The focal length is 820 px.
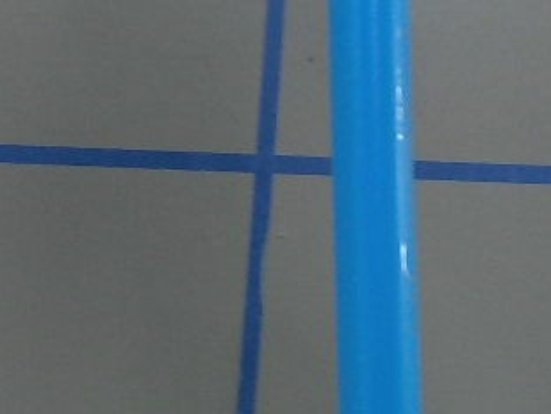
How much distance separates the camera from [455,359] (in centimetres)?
43.6

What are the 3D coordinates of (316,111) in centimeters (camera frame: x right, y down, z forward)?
(2.2, -5.1, 43.9)

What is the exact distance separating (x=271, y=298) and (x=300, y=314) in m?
0.02

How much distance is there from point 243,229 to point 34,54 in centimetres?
14.8

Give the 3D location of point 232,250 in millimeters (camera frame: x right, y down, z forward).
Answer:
(-23, 23, 444)

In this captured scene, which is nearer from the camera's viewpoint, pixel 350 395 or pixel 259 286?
pixel 350 395

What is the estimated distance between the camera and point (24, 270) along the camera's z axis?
45.3cm

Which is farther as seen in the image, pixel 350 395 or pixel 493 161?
pixel 493 161

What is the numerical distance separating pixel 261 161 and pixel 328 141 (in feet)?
0.12

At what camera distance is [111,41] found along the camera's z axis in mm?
447

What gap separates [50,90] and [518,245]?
26.5cm

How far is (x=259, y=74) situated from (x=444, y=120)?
4.03 inches

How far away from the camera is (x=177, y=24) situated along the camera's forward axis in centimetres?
44.4

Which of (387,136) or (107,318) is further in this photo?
(107,318)

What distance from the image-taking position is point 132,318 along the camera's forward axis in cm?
44.9

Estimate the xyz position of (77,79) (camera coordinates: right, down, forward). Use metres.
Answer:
(-0.107, -0.069, 0.449)

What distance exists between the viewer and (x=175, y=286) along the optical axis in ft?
1.47

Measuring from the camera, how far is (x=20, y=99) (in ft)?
1.48

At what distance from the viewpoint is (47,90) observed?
451 mm

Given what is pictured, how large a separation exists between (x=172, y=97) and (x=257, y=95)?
0.152 feet

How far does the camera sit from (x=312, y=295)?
44.1 centimetres
